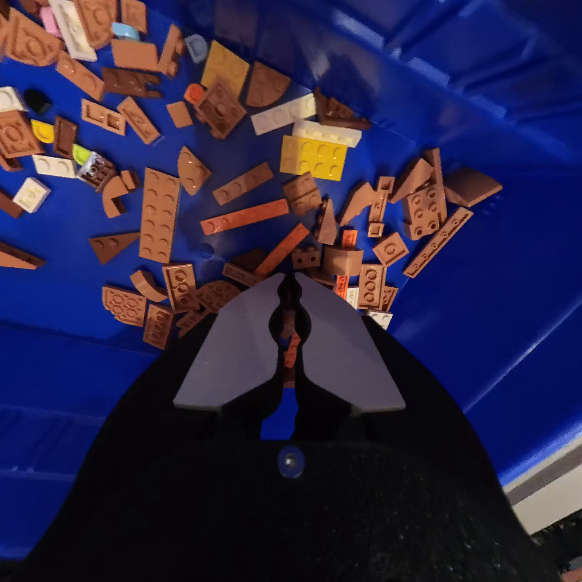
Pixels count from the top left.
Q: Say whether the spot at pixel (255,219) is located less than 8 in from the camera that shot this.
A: yes
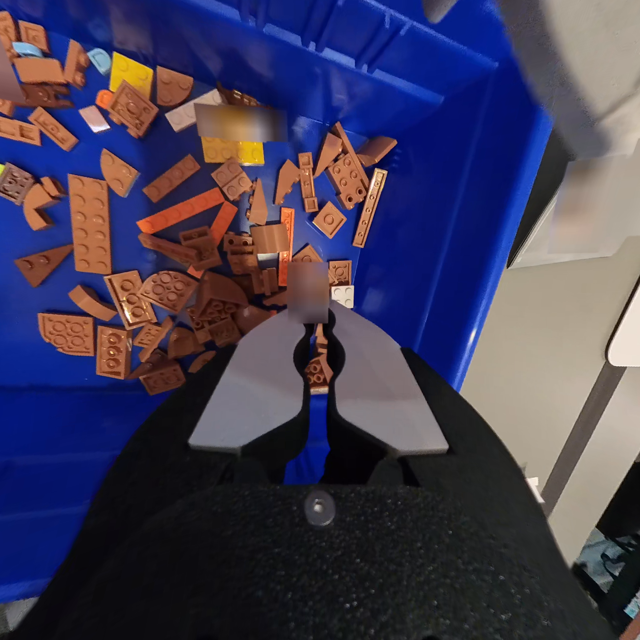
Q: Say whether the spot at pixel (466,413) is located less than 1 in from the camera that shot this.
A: no
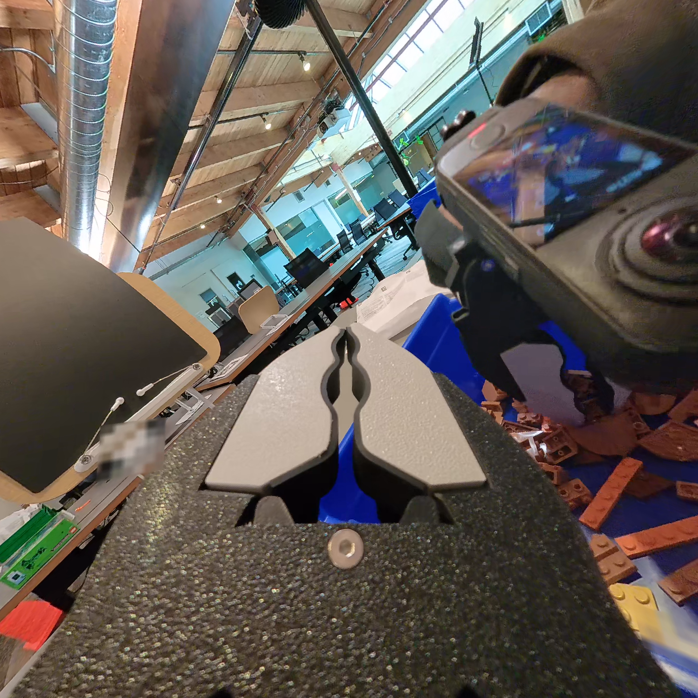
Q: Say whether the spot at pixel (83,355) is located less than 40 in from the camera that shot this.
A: yes
